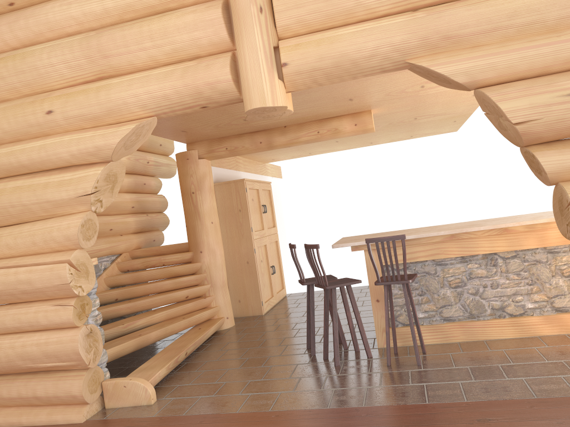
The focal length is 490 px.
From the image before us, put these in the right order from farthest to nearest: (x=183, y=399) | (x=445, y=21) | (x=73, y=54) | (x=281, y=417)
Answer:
(x=183, y=399) > (x=73, y=54) > (x=281, y=417) > (x=445, y=21)

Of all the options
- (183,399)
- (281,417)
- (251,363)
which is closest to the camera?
(281,417)

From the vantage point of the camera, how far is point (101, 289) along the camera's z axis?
287 inches

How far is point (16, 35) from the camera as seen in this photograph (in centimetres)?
482

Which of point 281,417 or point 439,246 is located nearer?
point 281,417

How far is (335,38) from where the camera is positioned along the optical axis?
4063mm

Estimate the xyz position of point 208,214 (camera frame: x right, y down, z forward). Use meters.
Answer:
(-1.23, 0.01, 7.94)

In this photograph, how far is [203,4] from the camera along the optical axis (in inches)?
171

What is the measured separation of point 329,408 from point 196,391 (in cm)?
158

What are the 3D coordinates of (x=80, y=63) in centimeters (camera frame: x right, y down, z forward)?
(-191, -141, 462)

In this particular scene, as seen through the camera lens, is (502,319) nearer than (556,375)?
No

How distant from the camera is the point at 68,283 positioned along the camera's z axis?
15.3 feet

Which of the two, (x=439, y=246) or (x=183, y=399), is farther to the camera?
(x=439, y=246)

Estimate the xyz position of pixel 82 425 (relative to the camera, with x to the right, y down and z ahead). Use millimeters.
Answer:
(-1890, 1973, 4598)

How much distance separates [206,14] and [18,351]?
12.0ft

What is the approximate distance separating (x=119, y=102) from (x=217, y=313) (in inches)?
168

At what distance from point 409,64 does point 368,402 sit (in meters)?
2.85

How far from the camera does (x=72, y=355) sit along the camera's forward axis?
465 centimetres

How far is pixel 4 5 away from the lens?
491 cm

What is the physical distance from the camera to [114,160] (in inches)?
186

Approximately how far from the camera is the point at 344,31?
4.06 metres

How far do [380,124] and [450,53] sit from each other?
4931 mm

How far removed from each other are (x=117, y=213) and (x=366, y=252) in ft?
14.2
